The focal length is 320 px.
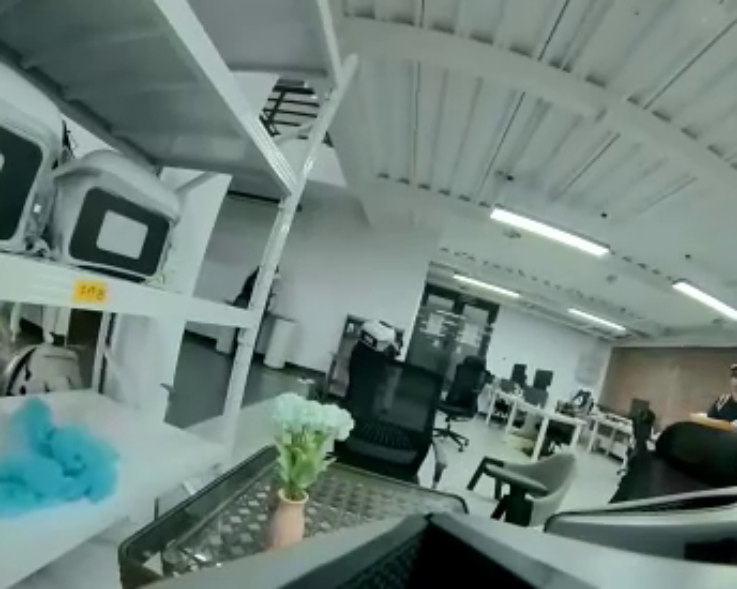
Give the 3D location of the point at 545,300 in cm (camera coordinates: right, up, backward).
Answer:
(272.7, -2.4, -459.6)

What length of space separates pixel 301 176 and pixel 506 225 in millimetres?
2806

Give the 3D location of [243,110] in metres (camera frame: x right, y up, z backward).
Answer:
(-0.269, 0.396, -0.660)

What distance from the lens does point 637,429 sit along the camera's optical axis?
10.846 feet

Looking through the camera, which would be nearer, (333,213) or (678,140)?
(678,140)

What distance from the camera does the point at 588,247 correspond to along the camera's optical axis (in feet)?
8.758

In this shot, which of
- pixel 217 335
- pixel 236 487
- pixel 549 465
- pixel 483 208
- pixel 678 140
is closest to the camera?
pixel 236 487

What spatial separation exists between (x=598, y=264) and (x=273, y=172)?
14.152 feet

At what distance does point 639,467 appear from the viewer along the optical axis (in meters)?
0.786

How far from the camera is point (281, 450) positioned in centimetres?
45.2

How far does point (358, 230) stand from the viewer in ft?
15.988

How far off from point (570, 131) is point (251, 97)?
2125 millimetres

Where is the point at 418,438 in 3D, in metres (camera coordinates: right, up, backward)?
(0.237, -0.699, -1.458)

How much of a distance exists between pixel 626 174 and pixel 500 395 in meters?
3.166

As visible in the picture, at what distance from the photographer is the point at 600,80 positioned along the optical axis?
1.554m

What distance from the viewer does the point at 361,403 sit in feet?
5.114

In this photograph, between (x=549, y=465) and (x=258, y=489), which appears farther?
(x=549, y=465)

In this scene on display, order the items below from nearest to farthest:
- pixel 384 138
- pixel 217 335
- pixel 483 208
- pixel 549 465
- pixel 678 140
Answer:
1. pixel 549 465
2. pixel 678 140
3. pixel 384 138
4. pixel 483 208
5. pixel 217 335

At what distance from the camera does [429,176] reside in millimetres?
3514

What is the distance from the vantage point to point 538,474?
1.189 m

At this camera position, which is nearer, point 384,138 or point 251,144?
point 251,144

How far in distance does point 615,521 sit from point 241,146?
974 millimetres

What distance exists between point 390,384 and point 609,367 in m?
5.049
